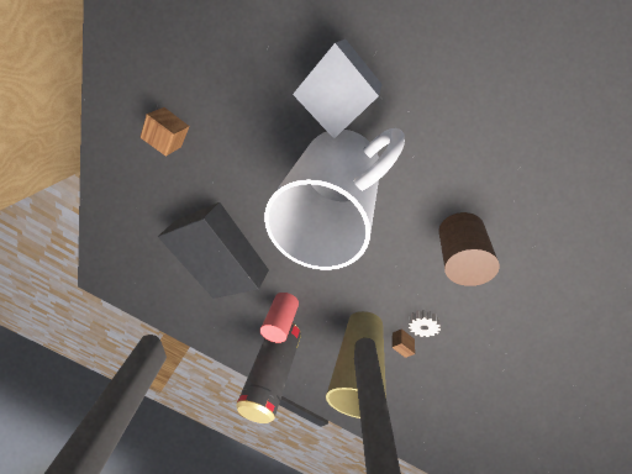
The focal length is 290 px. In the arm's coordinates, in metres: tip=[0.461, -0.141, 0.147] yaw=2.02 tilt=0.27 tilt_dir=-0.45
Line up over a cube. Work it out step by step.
Cube: pixel (338, 88)
Spot straight below the gripper: (345, 148)
Error right in the image: about -0.002 m
Error up in the image: about 0.058 m
Image right, in the arm's axes = (cos(yaw), sin(yaw)) = (cos(2.02), sin(2.02)) = (-0.434, 0.901)
Image up, in the arm's axes = (-sin(yaw), cos(yaw)) = (-0.901, -0.434)
Move = error right * image right + error up * image up = -0.002 * (-0.434, 0.901) + 0.058 * (-0.901, -0.434) = (-0.051, -0.027) m
Goal = tip + move = (0.461, -0.141) + (-0.051, -0.027) = (0.410, -0.168) m
Length of the move = sqrt((-0.051)^2 + (-0.027)^2) = 0.058 m
Lined up before moving (within 0.02 m)? 0.058 >= 0.02, so no
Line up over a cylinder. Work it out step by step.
Cylinder: pixel (467, 249)
Spot straight below the gripper: (345, 148)
Error right in the image: about 0.114 m
Error up in the image: about -0.058 m
Image right, in the arm's axes = (cos(yaw), sin(yaw)) = (cos(2.02), sin(2.02)) = (-0.434, 0.901)
Image up, in the arm's axes = (-sin(yaw), cos(yaw)) = (-0.901, -0.434)
Move = error right * image right + error up * image up = 0.114 * (-0.434, 0.901) + (-0.058) * (-0.901, -0.434) = (0.003, 0.128) m
Goal = tip + move = (0.461, -0.141) + (0.003, 0.128) = (0.464, -0.013) m
Length of the move = sqrt(0.003^2 + 0.128^2) = 0.128 m
Lined up before moving (within 0.02 m)? 0.128 >= 0.02, so no
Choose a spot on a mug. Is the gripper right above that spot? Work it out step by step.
Mug: pixel (325, 212)
Spot straight below the gripper: (345, 148)
Error right in the image: about -0.013 m
Error up in the image: about -0.057 m
Image right, in the arm's axes = (cos(yaw), sin(yaw)) = (cos(2.02), sin(2.02)) = (-0.434, 0.901)
Image up, in the arm's axes = (-sin(yaw), cos(yaw)) = (-0.901, -0.434)
Move = error right * image right + error up * image up = -0.013 * (-0.434, 0.901) + (-0.057) * (-0.901, -0.434) = (0.057, 0.013) m
Goal = tip + move = (0.461, -0.141) + (0.057, 0.013) = (0.518, -0.128) m
Length of the move = sqrt(0.057^2 + 0.013^2) = 0.058 m
Lined up (within 0.02 m)? 0.058 >= 0.02, so no
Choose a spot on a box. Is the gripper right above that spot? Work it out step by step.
Box: pixel (215, 252)
Spot straight below the gripper: (345, 148)
Error right in the image: about -0.146 m
Error up in the image: about -0.127 m
Image right, in the arm's axes = (cos(yaw), sin(yaw)) = (cos(2.02), sin(2.02)) = (-0.434, 0.901)
Image up, in the arm's axes = (-sin(yaw), cos(yaw)) = (-0.901, -0.434)
Move = error right * image right + error up * image up = -0.146 * (-0.434, 0.901) + (-0.127) * (-0.901, -0.434) = (0.178, -0.076) m
Goal = tip + move = (0.461, -0.141) + (0.178, -0.076) = (0.639, -0.217) m
Length of the move = sqrt(0.178^2 + (-0.076)^2) = 0.194 m
Lined up (within 0.02 m)? 0.194 >= 0.02, so no
